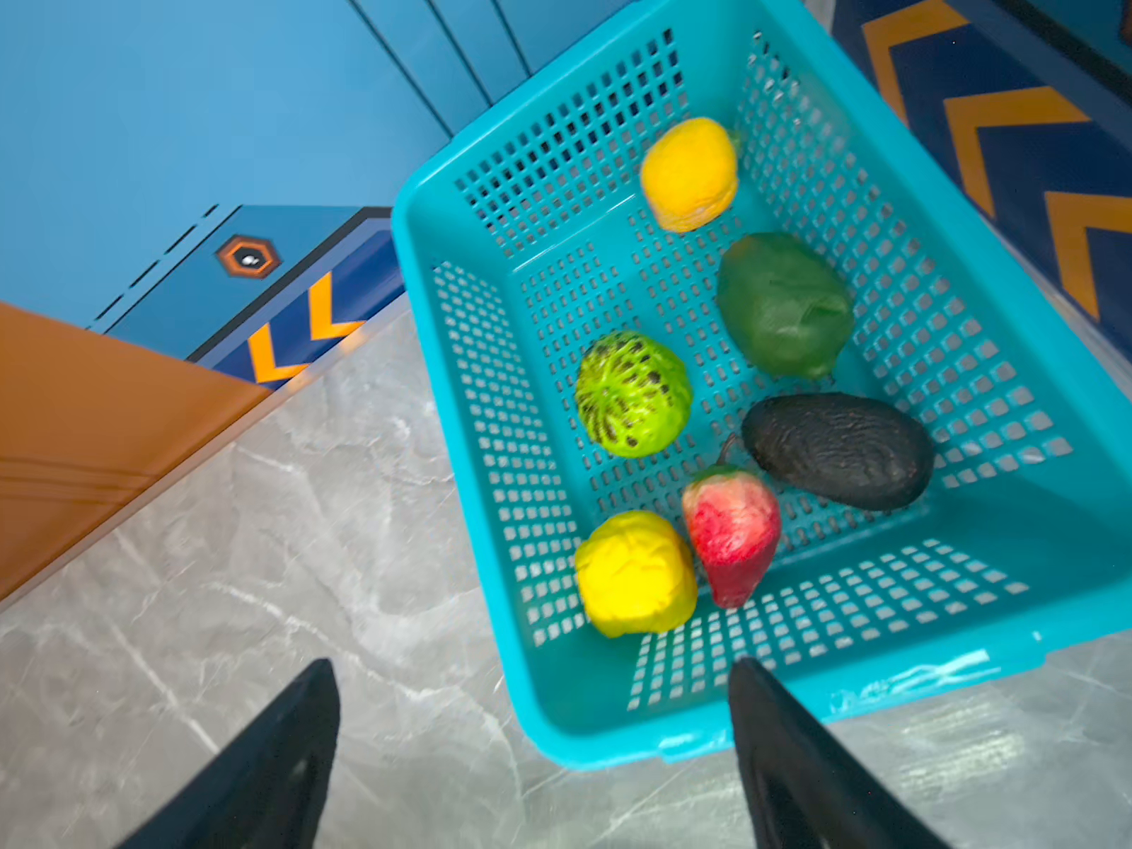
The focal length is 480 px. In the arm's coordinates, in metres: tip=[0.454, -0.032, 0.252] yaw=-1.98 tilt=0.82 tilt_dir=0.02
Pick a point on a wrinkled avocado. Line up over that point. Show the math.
Wrinkled avocado: pixel (839, 450)
Where the gripper would land: (668, 597)
Gap right in the picture ≈ 0.089 m
Gap up in the picture ≈ 0.068 m
Picture right, in the arm's axes = (cos(yaw), sin(yaw)) = (cos(-1.98), sin(-1.98)) = (-0.398, -0.917)
Picture up, in the arm's axes = (-sin(yaw), cos(yaw)) = (0.917, -0.398)
Move = gap right · picture right + gap up · picture up = 0.089 · (-0.398, -0.917) + 0.068 · (0.917, -0.398) = (0.027, -0.109) m
Target = tip + move = (0.454, -0.032) + (0.027, -0.109) = (0.481, -0.141) m
Length of the move = √(0.027² + (-0.109)²) = 0.112 m
Already lined up (within 0.02 m)? 0.112 ≥ 0.02, so no
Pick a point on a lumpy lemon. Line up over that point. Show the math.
Lumpy lemon: pixel (634, 574)
Where the gripper would land: (668, 597)
Gap right in the picture ≈ -0.016 m
Gap up in the picture ≈ 0.012 m
Picture right, in the arm's axes = (cos(yaw), sin(yaw)) = (cos(-1.98), sin(-1.98)) = (-0.398, -0.917)
Picture up, in the arm's axes = (-sin(yaw), cos(yaw)) = (0.917, -0.398)
Move = gap right · picture right + gap up · picture up = -0.016 · (-0.398, -0.917) + 0.012 · (0.917, -0.398) = (0.017, 0.010) m
Target = tip + move = (0.454, -0.032) + (0.017, 0.010) = (0.471, -0.022) m
Length of the move = √(0.017² + 0.010²) = 0.01972 m
Already lined up (within 0.02 m)? 0.01972 < 0.02, so yes
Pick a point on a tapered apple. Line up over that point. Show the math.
Tapered apple: pixel (731, 533)
Where the gripper would land: (668, 597)
Gap right in the picture ≈ 0.034 m
Gap up in the picture ≈ 0.030 m
Picture right, in the arm's axes = (cos(yaw), sin(yaw)) = (cos(-1.98), sin(-1.98)) = (-0.398, -0.917)
Picture up, in the arm's axes = (-sin(yaw), cos(yaw)) = (0.917, -0.398)
Move = gap right · picture right + gap up · picture up = 0.034 · (-0.398, -0.917) + 0.030 · (0.917, -0.398) = (0.014, -0.043) m
Target = tip + move = (0.454, -0.032) + (0.014, -0.043) = (0.468, -0.075) m
Length of the move = √(0.014² + (-0.043)²) = 0.045 m
Already lined up (within 0.02 m)? 0.045 ≥ 0.02, so no
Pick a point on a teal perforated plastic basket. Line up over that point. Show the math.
Teal perforated plastic basket: pixel (412, 250)
Where the gripper would land: (668, 597)
Gap right in the picture ≈ -0.145 m
Gap up in the picture ≈ 0.206 m
Picture right, in the arm's axes = (cos(yaw), sin(yaw)) = (cos(-1.98), sin(-1.98)) = (-0.398, -0.917)
Picture up, in the arm's axes = (-sin(yaw), cos(yaw)) = (0.917, -0.398)
Move = gap right · picture right + gap up · picture up = -0.145 · (-0.398, -0.917) + 0.206 · (0.917, -0.398) = (0.247, 0.051) m
Target = tip + move = (0.454, -0.032) + (0.247, 0.051) = (0.701, 0.019) m
Length of the move = √(0.247² + 0.051²) = 0.252 m
Already lined up (within 0.02 m)? 0.252 ≥ 0.02, so no
